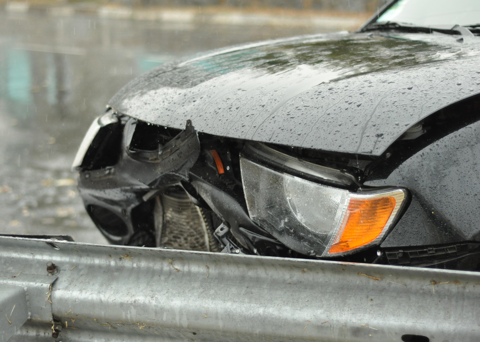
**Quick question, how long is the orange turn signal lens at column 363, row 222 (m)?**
0.26 m

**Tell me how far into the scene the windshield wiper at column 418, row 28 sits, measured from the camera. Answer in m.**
2.84 m

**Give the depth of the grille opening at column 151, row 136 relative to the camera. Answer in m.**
2.50 m

